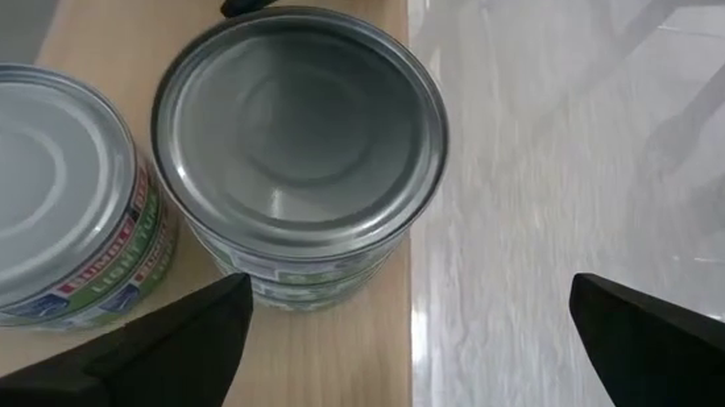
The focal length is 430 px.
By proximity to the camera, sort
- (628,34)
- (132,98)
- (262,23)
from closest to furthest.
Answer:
(262,23), (132,98), (628,34)

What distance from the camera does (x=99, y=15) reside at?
23.8 cm

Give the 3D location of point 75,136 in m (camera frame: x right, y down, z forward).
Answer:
(-0.096, -0.023, 0.146)

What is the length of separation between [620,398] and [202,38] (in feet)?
0.47

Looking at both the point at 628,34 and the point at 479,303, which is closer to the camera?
the point at 479,303

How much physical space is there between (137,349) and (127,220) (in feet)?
0.29

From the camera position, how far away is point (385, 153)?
0.13m

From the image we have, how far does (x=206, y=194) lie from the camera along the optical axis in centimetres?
11.3

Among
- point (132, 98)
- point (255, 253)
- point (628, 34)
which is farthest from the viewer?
point (628, 34)

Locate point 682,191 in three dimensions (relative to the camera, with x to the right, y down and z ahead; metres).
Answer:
(0.340, -0.013, 0.440)

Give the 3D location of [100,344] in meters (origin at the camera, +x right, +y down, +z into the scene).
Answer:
(-0.042, 0.022, 0.068)

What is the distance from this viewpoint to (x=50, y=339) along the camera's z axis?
177 millimetres

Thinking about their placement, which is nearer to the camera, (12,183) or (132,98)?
(12,183)

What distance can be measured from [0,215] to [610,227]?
45.1 cm

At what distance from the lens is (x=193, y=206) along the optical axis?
0.365 ft

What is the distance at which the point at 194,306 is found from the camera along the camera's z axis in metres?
0.09

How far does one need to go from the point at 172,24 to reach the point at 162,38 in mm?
12

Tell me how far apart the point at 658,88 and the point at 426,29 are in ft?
0.94

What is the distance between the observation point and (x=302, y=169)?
12.1 centimetres

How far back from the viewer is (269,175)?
0.389 feet

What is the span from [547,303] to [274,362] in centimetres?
27.5

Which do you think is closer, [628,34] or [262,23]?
[262,23]

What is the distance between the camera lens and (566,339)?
1.183 ft
